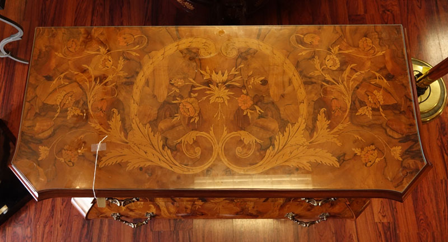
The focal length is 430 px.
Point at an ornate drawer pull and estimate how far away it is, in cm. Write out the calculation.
Location: (133, 224)
Opposite edges: (112, 217), (153, 217)
Apparent size = 153 - 112 = 41 px
Real size ≈ 13.5 cm
Distance from the camera = focal length * real size / apparent size = 430 * 13.5 / 41 = 141.6 cm
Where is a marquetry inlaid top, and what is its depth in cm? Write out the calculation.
Location: (219, 109)
Opposite edges: (23, 109), (413, 109)
Apparent size = 413 - 23 = 390 px
Real size ≈ 110.2 cm
Distance from the camera = focal length * real size / apparent size = 430 * 110.2 / 390 = 121.5 cm
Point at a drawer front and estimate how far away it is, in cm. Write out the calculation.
Location: (223, 209)
Opposite edges: (91, 209), (366, 202)
Apparent size = sqrt((366 - 91)^2 + (209 - 202)^2) = 275 px
Real size ≈ 90.4 cm
Distance from the camera = focal length * real size / apparent size = 430 * 90.4 / 275 = 141.4 cm
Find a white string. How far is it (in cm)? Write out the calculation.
Location: (95, 164)
Opposite edges: (93, 196), (105, 136)
Apparent size = sqrt((105 - 93)^2 + (196 - 136)^2) = 61 px
Real size ≈ 16.5 cm
Distance from the camera = focal length * real size / apparent size = 430 * 16.5 / 61 = 116.3 cm
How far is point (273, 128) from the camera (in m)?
1.210
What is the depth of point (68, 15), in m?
1.949
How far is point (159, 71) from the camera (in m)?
1.274
